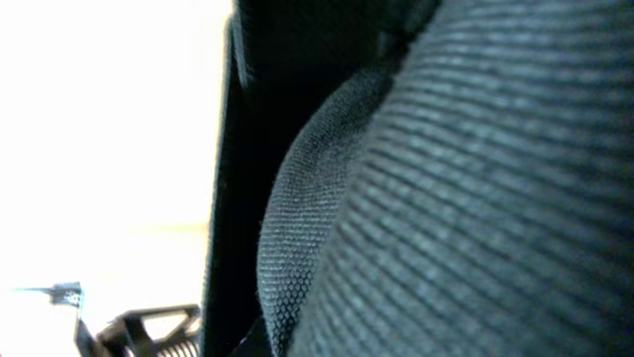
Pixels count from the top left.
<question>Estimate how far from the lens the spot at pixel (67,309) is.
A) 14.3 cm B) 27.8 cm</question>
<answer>B</answer>
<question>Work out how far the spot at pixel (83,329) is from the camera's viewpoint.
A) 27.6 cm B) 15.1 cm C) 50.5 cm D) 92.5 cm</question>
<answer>A</answer>
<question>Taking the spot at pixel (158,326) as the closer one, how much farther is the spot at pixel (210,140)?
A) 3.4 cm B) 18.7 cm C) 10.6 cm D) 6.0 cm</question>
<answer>C</answer>
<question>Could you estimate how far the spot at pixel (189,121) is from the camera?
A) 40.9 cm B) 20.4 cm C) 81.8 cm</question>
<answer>A</answer>
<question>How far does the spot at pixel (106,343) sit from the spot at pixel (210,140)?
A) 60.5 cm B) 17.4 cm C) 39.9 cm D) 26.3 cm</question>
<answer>D</answer>
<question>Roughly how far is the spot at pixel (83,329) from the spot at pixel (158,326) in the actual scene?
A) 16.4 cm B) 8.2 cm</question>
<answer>B</answer>
